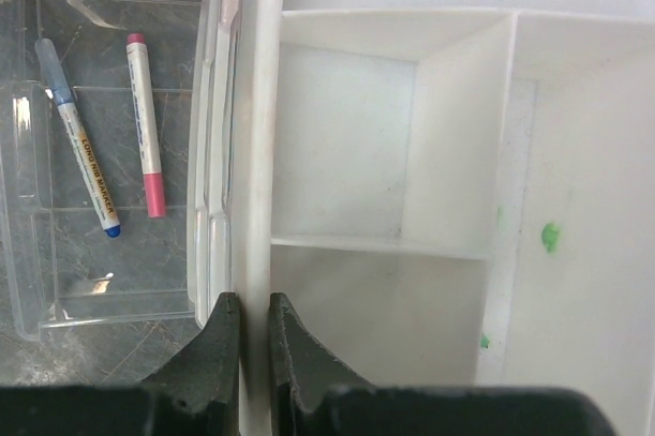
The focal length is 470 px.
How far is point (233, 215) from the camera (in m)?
0.136
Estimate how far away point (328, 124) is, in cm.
16.4
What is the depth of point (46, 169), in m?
0.320
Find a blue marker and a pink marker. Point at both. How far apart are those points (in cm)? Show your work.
Blue marker: pixel (51, 70), depth: about 30.2 cm
Pink marker: pixel (136, 51), depth: about 31.0 cm
Difference across the image: about 5.6 cm
Depth difference = 31.0 - 30.2 = 0.8 cm
Total distance = sqrt(difference across the image^2 + depth difference^2) = sqrt(5.6^2 + 0.8^2) = 5.7 cm
